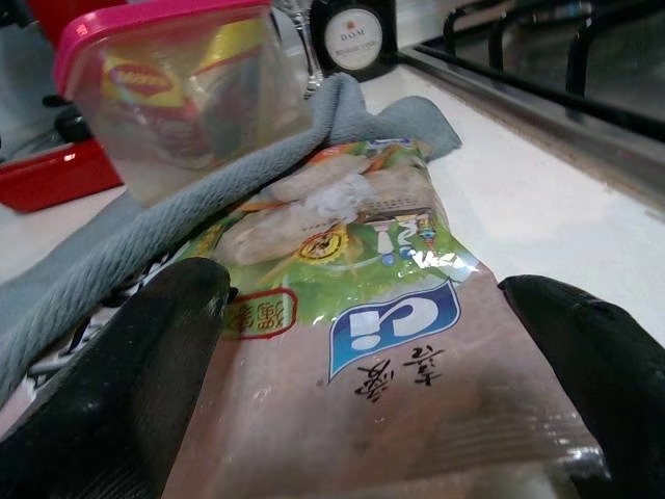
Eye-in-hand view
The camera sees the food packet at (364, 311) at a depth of 3.9 in.
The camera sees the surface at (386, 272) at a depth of 4.3 in.
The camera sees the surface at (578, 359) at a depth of 2.9 in.
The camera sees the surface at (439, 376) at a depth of 3.2 in.
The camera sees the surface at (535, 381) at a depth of 3.1 in.
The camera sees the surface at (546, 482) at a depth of 2.6 in.
